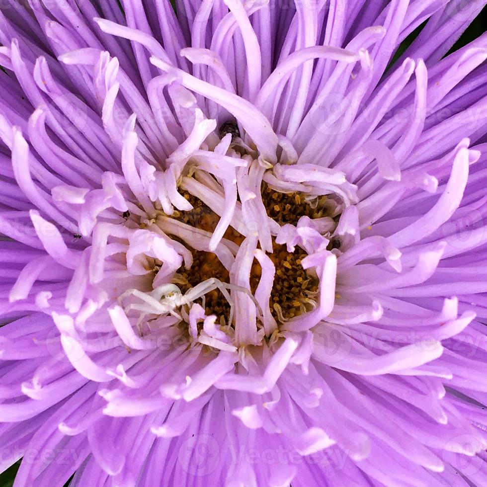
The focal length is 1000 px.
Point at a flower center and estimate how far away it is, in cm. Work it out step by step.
Position in the image: (285, 261)
Opposite edges: (176, 272), (306, 252)
Size in the image = sqrt((306 - 176)^2 + (272 - 252)^2) = 132 px
Actual size ≈ 2.0 cm
Depth = focal length * actual size / size in the image = 1000 * 2.0 / 132 = 15.2 cm
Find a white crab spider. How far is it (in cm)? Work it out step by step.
Position in the image: (178, 299)
Opposite edges: (121, 303), (249, 291)
Size in the image = sqrt((249 - 121)^2 + (303 - 291)^2) = 129 px
Actual size ≈ 1.8 cm
Depth = focal length * actual size / size in the image = 1000 * 1.8 / 129 = 14.0 cm
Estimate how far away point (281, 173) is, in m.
0.147
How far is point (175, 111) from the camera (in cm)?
14.5
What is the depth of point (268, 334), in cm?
14.6
